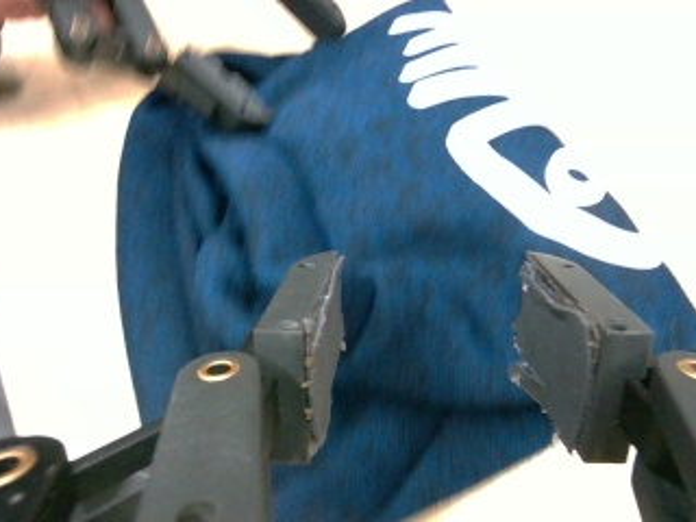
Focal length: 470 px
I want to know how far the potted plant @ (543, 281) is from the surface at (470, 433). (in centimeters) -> I don't see the potted plant anywhere in the frame.
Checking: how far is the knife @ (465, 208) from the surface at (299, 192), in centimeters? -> There isn't a knife in this view.
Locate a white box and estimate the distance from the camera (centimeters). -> I can't spot any white box.
